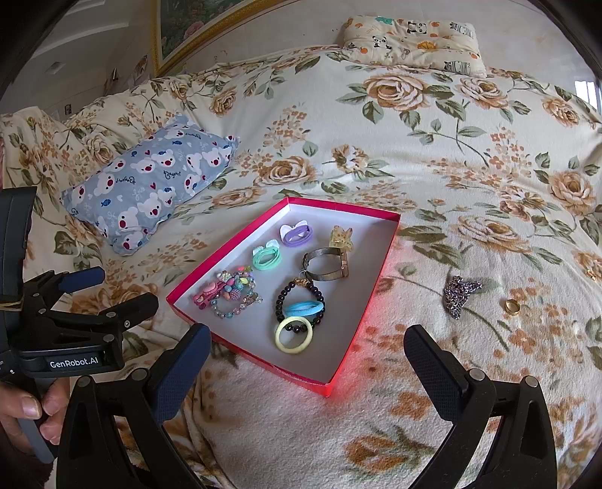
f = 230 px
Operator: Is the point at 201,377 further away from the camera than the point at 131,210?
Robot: No
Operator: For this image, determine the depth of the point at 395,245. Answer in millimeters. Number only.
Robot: 330
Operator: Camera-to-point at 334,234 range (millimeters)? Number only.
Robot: 315
